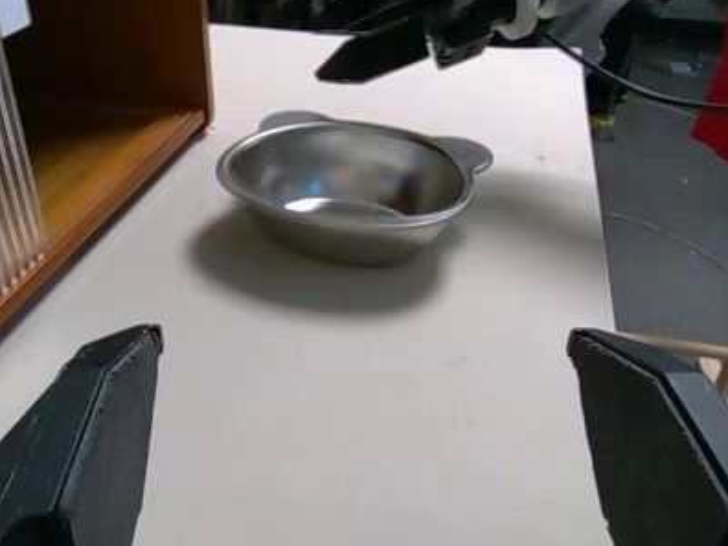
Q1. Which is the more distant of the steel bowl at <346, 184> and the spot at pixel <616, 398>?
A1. the steel bowl at <346, 184>

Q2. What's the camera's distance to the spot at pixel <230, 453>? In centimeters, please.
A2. 27.4 centimeters

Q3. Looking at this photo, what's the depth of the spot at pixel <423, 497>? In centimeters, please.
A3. 26.1 centimeters

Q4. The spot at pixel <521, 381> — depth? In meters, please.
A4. 0.319 meters

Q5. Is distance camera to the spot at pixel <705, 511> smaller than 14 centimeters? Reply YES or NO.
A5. YES

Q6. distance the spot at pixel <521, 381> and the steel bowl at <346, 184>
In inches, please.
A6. 7.2 inches

